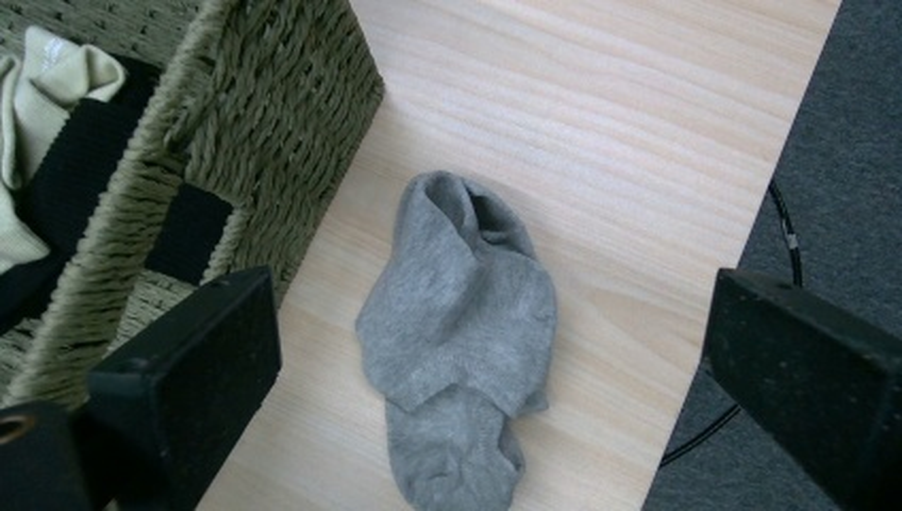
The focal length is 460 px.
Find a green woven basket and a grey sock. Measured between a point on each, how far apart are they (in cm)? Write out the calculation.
Green woven basket: pixel (254, 124), depth ≈ 15.1 cm
Grey sock: pixel (458, 314), depth ≈ 21.2 cm
Offset across the image ≈ 9.7 cm
Depth offset = 21.2 − 15.1 = 6.1 cm
Straight-line distance = √(offset across the image² + depth offset²) = √(9.7² + 6.1²) = 11.5 cm
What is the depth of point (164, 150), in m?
0.121
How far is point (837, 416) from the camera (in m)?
0.065
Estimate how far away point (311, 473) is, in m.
0.224
